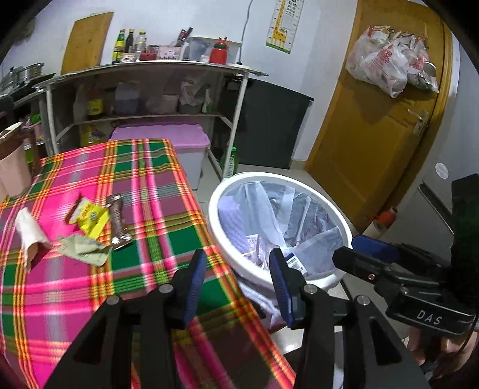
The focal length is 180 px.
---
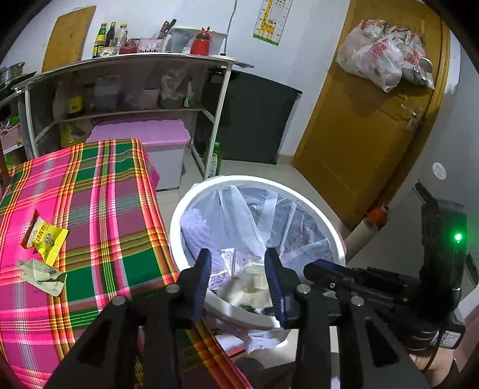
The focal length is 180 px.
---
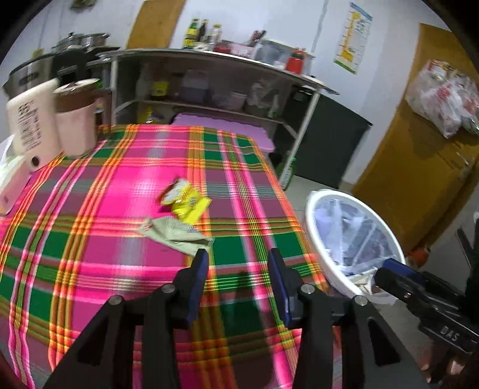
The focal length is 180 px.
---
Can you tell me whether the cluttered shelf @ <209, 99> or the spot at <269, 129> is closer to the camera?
the cluttered shelf @ <209, 99>

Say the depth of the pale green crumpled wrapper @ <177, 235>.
approximately 18.0cm

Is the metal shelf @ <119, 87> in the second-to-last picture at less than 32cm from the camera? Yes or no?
no

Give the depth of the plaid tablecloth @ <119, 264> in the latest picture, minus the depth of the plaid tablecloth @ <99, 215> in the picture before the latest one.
-4.0cm

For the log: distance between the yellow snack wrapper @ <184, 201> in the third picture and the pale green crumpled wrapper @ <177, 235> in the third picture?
approximately 3.9cm

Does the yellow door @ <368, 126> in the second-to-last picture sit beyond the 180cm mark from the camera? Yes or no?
no

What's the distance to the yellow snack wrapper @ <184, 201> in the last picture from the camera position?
approximately 19.7cm

